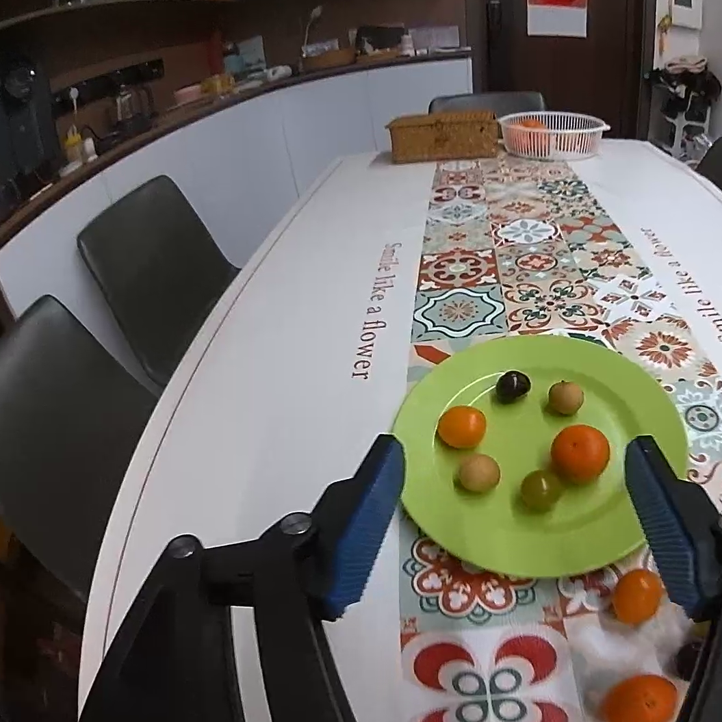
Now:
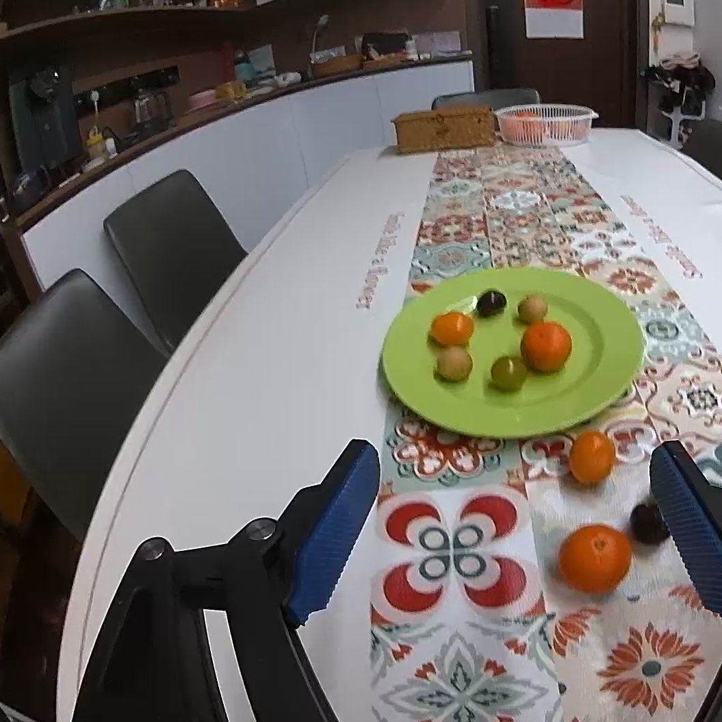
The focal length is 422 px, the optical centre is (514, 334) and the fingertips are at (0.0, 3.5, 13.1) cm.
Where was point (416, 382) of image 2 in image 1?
[432, 495]
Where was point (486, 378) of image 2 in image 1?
[514, 492]
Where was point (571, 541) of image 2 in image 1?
[618, 692]
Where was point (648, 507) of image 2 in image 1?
[693, 647]
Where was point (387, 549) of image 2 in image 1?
[419, 694]
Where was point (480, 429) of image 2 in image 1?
[511, 568]
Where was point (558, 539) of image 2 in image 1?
[602, 686]
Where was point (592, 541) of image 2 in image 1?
[642, 700]
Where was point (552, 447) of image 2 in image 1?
[591, 577]
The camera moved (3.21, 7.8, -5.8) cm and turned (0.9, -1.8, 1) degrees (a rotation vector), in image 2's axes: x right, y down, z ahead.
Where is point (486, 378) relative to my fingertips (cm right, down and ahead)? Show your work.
In image 1: (514, 492)
Lens distortion: small
With the camera's turn undone = (514, 492) rotated by (-0.9, 1.8, -1) degrees = (530, 500)
Parallax in y = 500 - 378 = 122 px
Pixels from centre = 500 - 334 = 166 px
Depth = (focal length * move down - pixels from centre * move ahead) / parallax = (422 * 7.8 - 166 * (-5.8)) / 122 = (3291.6 - (-962.8)) / 122 = 4254.4 / 122 = 34.9 cm
Right of the camera = (x - centre x) * depth / focal length = (486 - 514) * 34.9 / 422 = -2.3 cm
Down from the camera = (y - centre y) * depth / focal length = (378 - 334) * 34.9 / 422 = 3.6 cm
Offset = (right, down, depth) - fingertips = (-2.3, 3.6, 34.9) - (0.0, 3.5, 13.1) = (-2.3, 0.1, 21.8) cm
Is that point where the fingertips would close? no
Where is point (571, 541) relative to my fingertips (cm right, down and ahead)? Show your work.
In image 1: (618, 692)
Lens distortion: too large to triangulate
Estimated depth ~ 20.1 cm
Right of the camera ~ 3.0 cm
Down from the camera ~ 10.9 cm
Offset = (right, down, depth) - fingertips = (3.0, 10.9, 20.1) - (0.0, 3.5, 13.1) = (3.0, 7.4, 7.0) cm
Is that point where the fingertips would close? no
